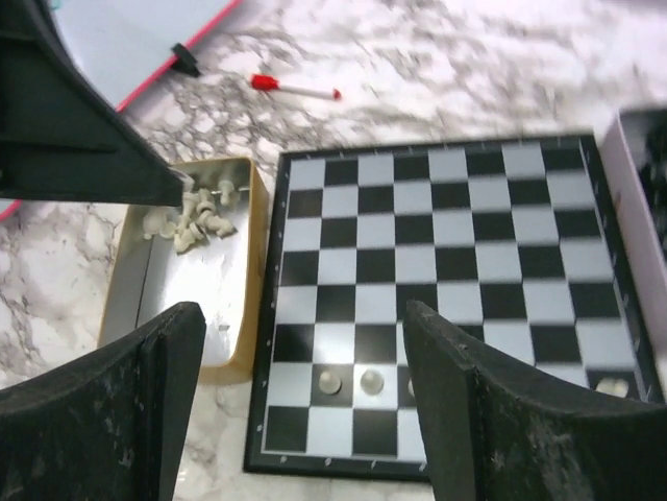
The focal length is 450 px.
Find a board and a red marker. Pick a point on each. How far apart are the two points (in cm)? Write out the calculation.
Board: at (469, 227), depth ≈ 36.8 cm
Red marker: at (264, 82), depth ≈ 49.9 cm
Gap in the image plane ≈ 24.7 cm
Depth gap = 49.9 − 36.8 = 13.1 cm
Straight-line distance = √(gap in the image plane² + depth gap²) = √(24.7² + 13.1²) = 28.0 cm
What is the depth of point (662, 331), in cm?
29.5
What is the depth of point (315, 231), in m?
0.39
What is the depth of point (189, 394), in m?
0.13
